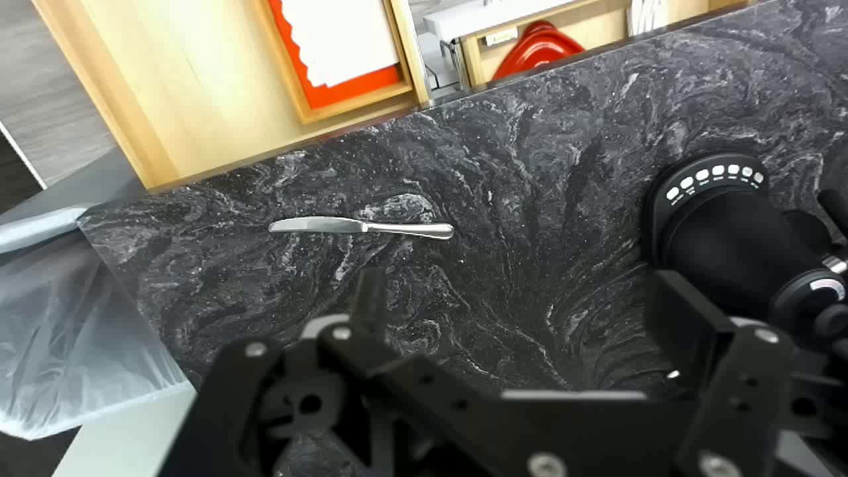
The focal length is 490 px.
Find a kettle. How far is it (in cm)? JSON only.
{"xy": [721, 242], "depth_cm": 58.5}
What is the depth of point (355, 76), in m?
0.652
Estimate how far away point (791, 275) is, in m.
0.520
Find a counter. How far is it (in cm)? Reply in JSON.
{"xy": [517, 179], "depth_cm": 61.4}
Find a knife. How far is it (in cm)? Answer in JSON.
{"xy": [360, 226], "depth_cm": 60.9}
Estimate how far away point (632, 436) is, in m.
0.086
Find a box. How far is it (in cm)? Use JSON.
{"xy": [357, 102], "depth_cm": 65.0}
